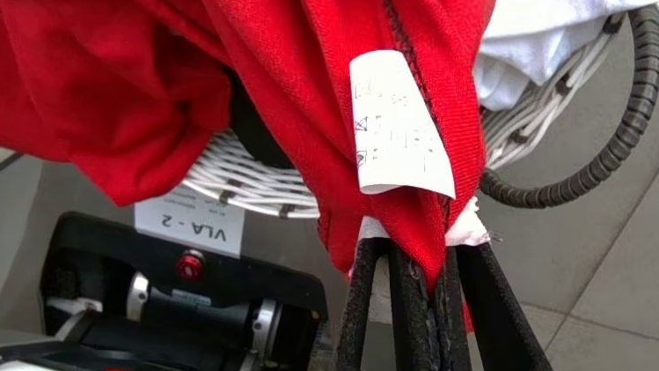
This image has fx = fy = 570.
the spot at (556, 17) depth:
0.28 m
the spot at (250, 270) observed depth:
0.56 m
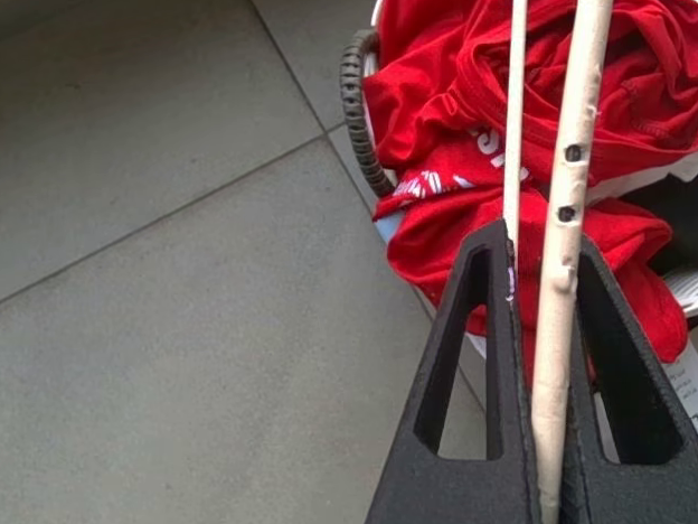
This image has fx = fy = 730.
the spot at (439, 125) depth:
0.45 m
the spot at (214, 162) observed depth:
0.84 m
